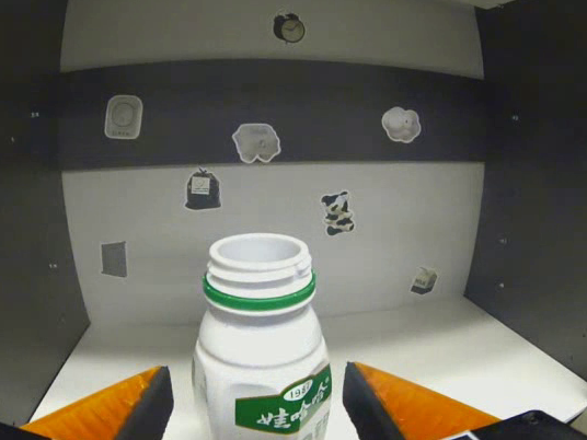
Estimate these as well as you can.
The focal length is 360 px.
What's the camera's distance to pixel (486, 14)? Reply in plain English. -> Close to 31.8 centimeters.
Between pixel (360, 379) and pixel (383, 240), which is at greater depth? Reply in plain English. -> My answer is pixel (383, 240).
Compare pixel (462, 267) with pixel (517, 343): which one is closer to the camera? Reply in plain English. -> That would be pixel (517, 343).
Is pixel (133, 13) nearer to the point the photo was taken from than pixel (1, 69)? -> No.
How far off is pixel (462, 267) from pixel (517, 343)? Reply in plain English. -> Estimated: 14.7 centimeters.
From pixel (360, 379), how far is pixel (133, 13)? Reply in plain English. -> I'd say 39.2 centimeters.
